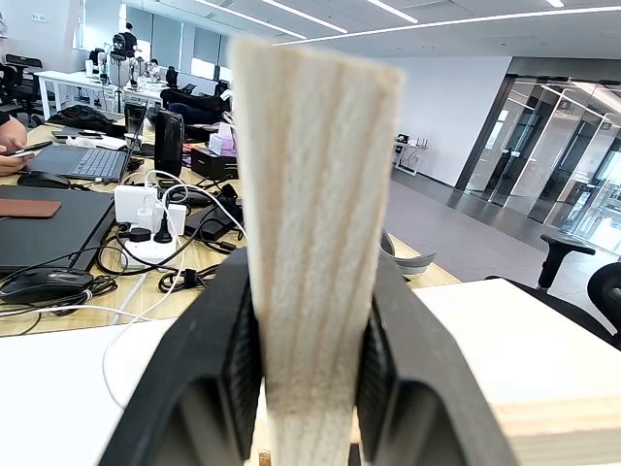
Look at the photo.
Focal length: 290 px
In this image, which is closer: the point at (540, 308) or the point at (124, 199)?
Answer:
the point at (124, 199)
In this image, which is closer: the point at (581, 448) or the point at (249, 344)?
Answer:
the point at (249, 344)
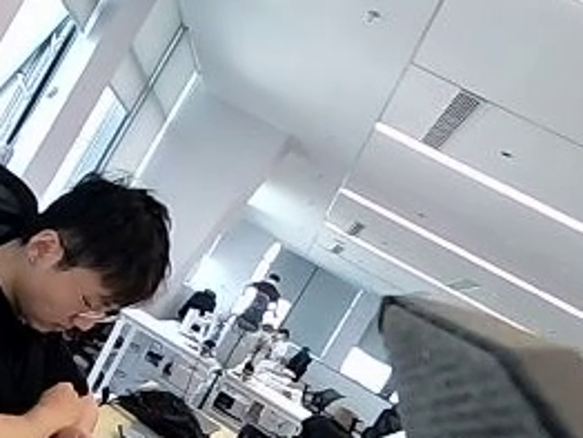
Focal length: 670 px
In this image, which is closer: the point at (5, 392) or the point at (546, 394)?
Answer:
the point at (546, 394)
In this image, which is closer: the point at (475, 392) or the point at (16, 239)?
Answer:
the point at (475, 392)
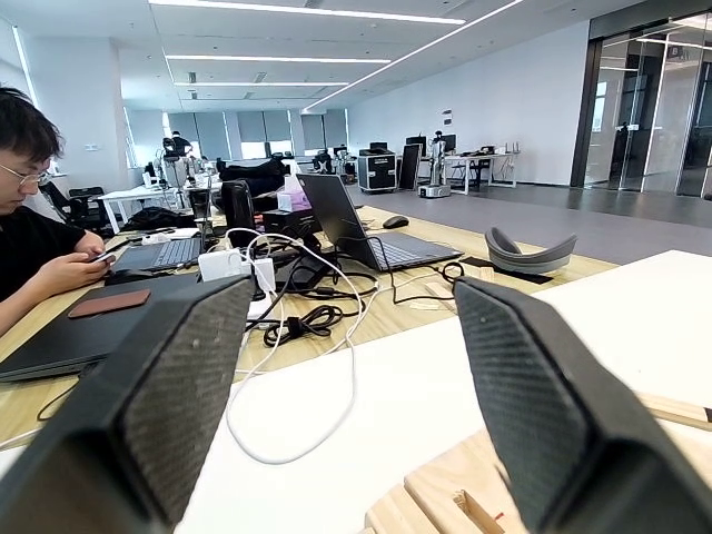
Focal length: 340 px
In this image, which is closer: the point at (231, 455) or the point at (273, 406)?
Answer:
the point at (231, 455)
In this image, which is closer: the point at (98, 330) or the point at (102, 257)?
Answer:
the point at (98, 330)
